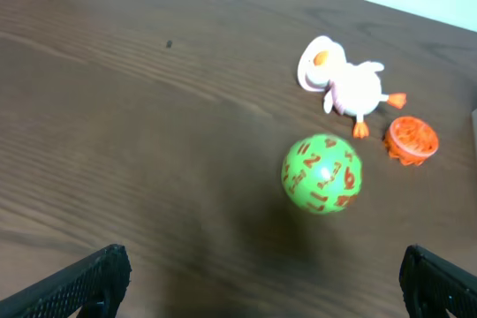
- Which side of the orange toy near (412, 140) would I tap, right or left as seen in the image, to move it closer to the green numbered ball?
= right
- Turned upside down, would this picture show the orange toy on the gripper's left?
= yes
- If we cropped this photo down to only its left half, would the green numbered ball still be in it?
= no
